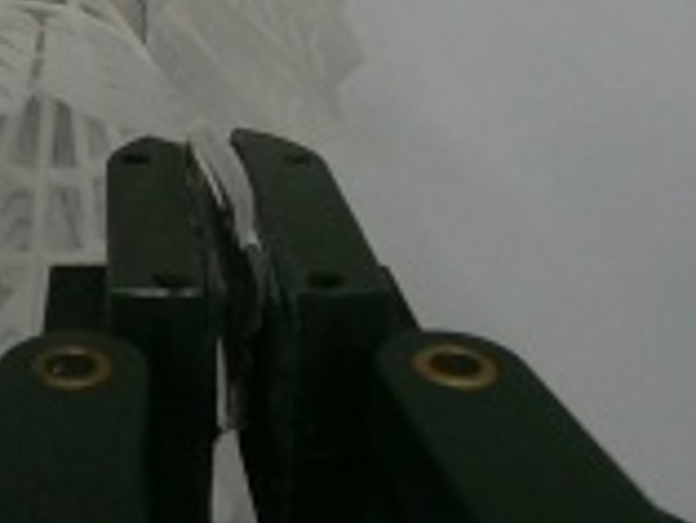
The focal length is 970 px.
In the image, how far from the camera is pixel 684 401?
0.139 m

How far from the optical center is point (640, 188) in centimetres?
15.3

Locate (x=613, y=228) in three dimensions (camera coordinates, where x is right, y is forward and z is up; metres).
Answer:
(0.036, 0.149, 0.005)

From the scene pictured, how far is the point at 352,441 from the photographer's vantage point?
0.076m

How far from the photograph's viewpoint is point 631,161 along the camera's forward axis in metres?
0.155

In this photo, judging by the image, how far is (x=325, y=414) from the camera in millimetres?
76

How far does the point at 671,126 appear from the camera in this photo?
16.0 centimetres

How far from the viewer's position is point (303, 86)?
14.2 cm

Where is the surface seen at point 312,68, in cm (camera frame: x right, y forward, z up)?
(-0.6, 14.6, 2.9)

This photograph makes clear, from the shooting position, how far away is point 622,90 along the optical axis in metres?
0.162

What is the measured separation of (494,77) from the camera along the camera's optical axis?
15.8cm

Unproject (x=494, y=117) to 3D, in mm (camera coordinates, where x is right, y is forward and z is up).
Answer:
(21, 154, 22)
